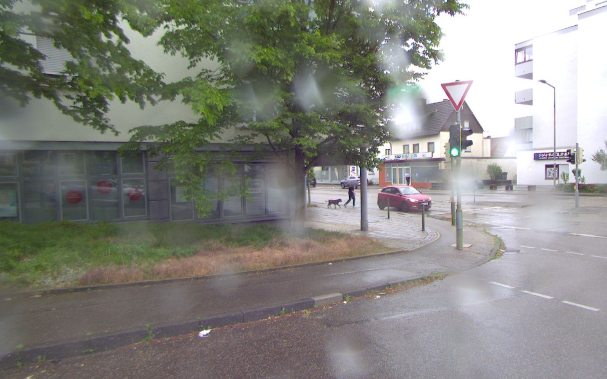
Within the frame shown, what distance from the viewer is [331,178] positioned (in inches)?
2614

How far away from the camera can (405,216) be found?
19.1 metres

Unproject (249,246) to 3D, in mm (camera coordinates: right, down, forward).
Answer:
(-1022, 1070, 8240)

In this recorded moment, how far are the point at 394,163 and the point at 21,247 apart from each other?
4958 cm

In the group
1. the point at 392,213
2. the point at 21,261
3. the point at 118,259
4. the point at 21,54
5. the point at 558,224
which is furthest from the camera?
the point at 392,213

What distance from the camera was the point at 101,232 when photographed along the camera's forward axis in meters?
9.36

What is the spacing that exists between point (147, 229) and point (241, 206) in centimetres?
349

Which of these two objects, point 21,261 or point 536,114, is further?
point 536,114

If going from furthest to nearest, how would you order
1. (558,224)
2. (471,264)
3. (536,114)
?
(536,114)
(558,224)
(471,264)

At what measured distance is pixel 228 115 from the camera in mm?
8325

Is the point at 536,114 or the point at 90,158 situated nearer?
the point at 90,158

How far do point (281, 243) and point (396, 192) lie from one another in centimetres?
1746

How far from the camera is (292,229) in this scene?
9.86 m

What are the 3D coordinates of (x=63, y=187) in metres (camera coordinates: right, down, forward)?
(-5.93, -0.05, 10.99)

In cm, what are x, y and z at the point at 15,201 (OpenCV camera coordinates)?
(-673, 27, 1050)

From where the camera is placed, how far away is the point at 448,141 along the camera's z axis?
10267mm

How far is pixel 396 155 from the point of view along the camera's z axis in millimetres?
52017

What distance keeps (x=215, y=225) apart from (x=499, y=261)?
22.5ft

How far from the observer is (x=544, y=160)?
37.1m

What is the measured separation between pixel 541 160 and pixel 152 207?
1466 inches

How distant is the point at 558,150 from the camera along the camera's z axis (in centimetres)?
3569

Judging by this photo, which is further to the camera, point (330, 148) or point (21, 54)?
point (330, 148)

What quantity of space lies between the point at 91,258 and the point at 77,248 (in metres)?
1.09
